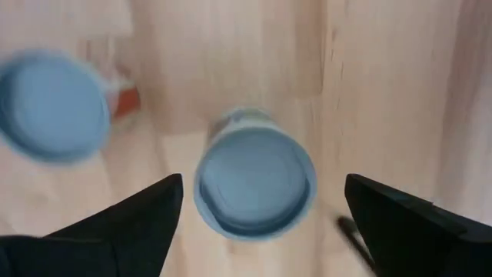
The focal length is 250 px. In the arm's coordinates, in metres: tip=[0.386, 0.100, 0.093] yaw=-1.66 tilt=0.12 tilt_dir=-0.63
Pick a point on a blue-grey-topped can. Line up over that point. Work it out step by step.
Blue-grey-topped can: pixel (255, 191)
Going straight down, the gripper lands at: (262, 164)
Error right in the image ≈ -0.003 m
Error up in the image ≈ -0.015 m
Image right, in the arm's axes = (cos(yaw), sin(yaw)) = (cos(-1.66), sin(-1.66)) = (-0.089, -0.996)
Image up, in the arm's axes = (-sin(yaw), cos(yaw)) = (0.996, -0.089)
Move = error right × image right + error up × image up = -0.003 × (-0.089, -0.996) + (-0.015) × (0.996, -0.089) = (-0.015, 0.004) m
Target = tip + move = (0.386, 0.100) + (-0.015, 0.004) = (0.371, 0.104) m
Length of the move = √((-0.015)² + 0.004²) = 0.016 m
Already lined up (within 0.02 m)? 0.016 < 0.02, so yes
